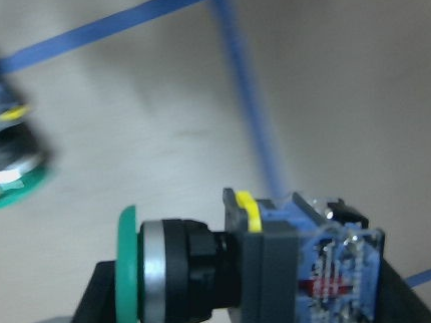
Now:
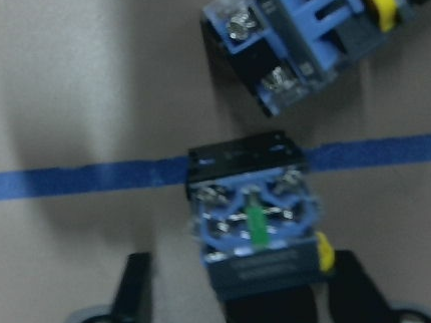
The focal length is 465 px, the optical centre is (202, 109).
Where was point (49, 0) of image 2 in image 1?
out of view
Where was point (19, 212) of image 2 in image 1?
out of view
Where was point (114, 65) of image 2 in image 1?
out of view
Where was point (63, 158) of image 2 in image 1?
out of view
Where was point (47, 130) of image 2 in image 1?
out of view
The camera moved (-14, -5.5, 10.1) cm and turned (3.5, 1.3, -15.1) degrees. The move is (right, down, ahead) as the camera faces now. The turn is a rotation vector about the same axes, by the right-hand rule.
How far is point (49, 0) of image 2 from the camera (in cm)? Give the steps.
In image 1: out of view, so can't triangulate
Depth by eye ≈ 13.8 cm
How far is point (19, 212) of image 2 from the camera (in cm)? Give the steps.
In image 1: out of view, so can't triangulate
Depth by eye ≈ 15.5 cm
